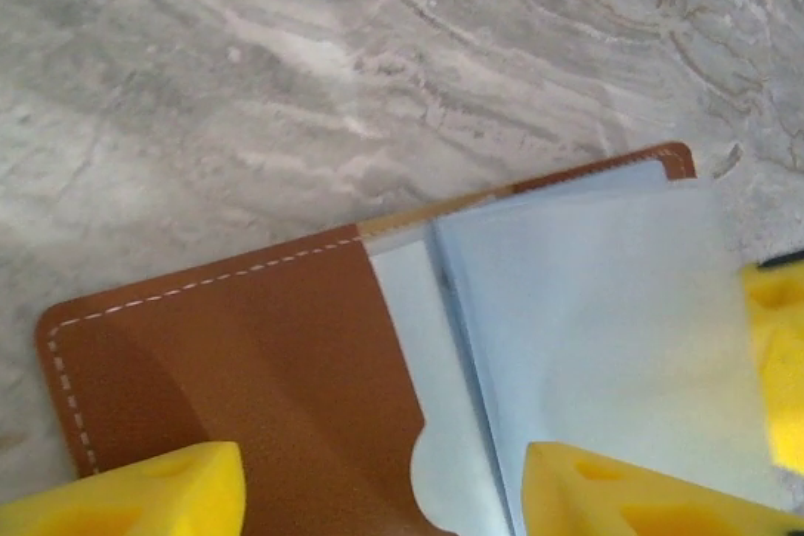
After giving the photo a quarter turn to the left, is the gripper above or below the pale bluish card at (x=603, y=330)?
below
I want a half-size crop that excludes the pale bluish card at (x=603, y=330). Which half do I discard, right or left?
right
